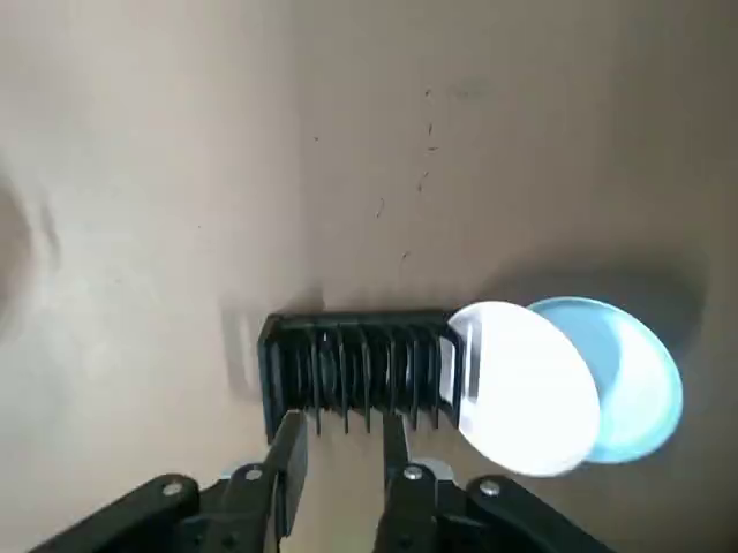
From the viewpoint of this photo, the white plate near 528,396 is 478 mm away.
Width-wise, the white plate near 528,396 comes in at 144 mm.
